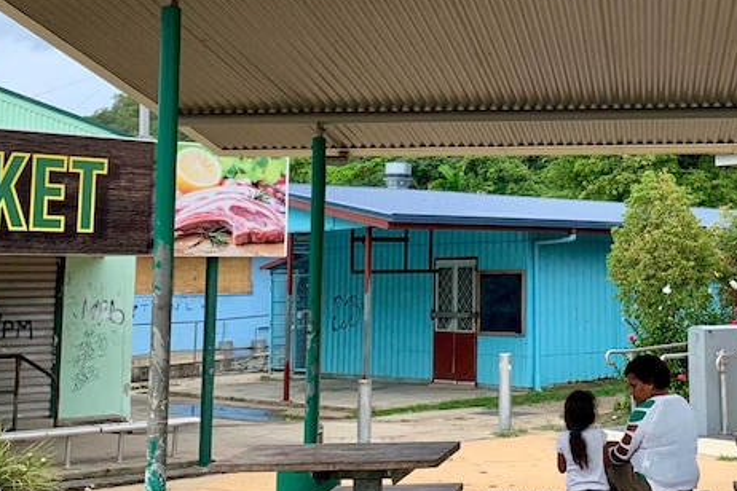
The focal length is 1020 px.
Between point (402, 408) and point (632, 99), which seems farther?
point (402, 408)

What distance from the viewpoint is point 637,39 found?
620 centimetres

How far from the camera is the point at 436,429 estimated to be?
49.3 feet

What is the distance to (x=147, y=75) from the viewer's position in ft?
24.1

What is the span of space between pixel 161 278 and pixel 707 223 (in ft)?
78.1

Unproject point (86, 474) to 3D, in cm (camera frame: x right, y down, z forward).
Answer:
(-296, 242, 1095)

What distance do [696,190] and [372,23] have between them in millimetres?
31740

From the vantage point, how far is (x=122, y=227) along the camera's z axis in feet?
39.0

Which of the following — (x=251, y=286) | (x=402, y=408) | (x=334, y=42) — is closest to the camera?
(x=334, y=42)

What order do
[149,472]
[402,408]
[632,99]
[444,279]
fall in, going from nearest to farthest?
1. [149,472]
2. [632,99]
3. [402,408]
4. [444,279]

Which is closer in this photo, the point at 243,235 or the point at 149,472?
the point at 149,472

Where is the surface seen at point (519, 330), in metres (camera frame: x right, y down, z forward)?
(3.10, 1.75, 20.77)

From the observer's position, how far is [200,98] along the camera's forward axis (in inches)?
301

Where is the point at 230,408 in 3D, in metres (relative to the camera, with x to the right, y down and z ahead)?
(-2.49, 2.97, 18.65)

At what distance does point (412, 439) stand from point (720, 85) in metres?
7.81

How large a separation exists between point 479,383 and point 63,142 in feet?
39.6

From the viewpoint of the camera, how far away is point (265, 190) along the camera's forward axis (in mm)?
15703

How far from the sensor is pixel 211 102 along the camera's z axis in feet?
25.5

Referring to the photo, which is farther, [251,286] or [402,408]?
[251,286]

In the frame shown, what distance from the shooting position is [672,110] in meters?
7.61

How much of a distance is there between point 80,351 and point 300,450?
8879 millimetres

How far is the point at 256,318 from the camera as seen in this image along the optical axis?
3022 centimetres

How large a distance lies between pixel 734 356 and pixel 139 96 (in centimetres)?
906
